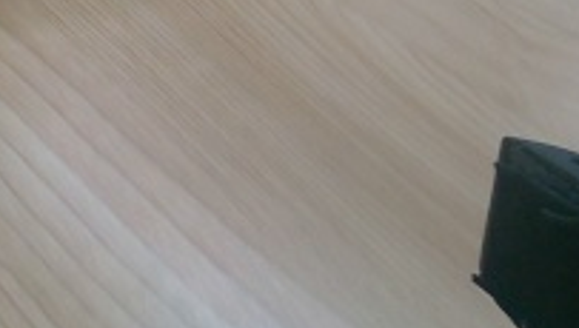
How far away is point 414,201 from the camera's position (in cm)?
20.3

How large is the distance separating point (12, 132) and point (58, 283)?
5.6 centimetres

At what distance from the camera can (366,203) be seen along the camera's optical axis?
200 millimetres

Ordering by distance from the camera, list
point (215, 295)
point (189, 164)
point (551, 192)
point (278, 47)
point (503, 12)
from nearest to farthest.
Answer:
point (551, 192), point (215, 295), point (189, 164), point (278, 47), point (503, 12)

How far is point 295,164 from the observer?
0.668 ft

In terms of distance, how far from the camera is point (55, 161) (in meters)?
0.189

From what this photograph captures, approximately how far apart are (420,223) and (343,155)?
3.1 cm

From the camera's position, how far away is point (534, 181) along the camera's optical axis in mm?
89

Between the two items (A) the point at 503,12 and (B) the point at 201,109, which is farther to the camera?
(A) the point at 503,12

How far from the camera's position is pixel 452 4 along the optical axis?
0.256 m

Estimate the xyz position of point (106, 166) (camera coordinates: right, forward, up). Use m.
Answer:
(-0.058, 0.191, -0.001)

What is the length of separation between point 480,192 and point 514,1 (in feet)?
0.308

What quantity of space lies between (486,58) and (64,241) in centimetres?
16.4

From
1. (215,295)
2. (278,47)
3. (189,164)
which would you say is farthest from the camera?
(278,47)

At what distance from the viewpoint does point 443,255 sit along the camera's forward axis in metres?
0.195

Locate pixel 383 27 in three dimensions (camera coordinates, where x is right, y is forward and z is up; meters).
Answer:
(0.034, 0.243, 0.052)

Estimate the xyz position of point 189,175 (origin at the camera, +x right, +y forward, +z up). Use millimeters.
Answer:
(-32, 195, -4)

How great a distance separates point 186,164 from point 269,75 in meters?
0.048

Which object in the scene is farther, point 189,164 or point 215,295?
point 189,164

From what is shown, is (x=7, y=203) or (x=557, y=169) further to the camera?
(x=7, y=203)

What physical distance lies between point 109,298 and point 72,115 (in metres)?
0.066

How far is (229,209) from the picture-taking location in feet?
0.626

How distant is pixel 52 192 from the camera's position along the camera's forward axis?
18.3 cm
